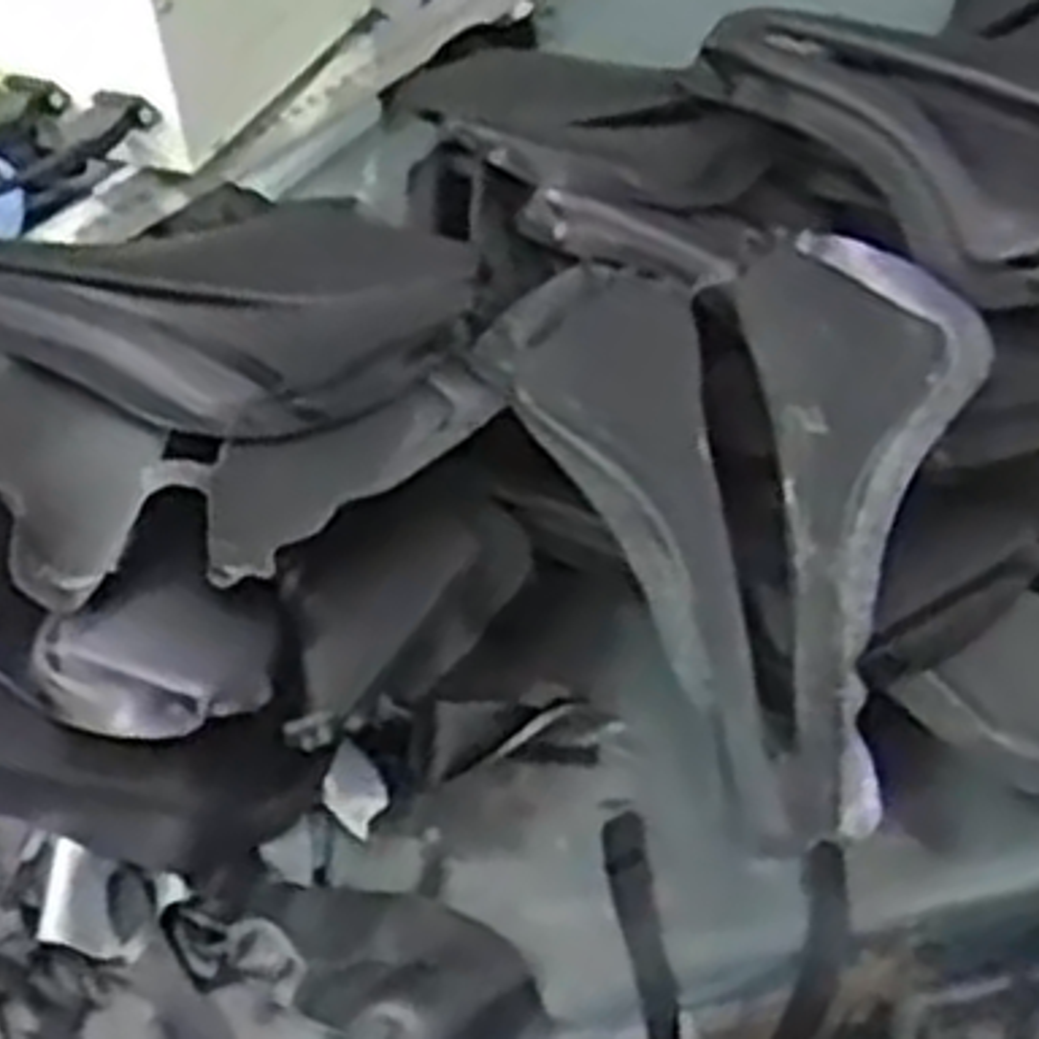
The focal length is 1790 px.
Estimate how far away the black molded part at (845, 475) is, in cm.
56.1
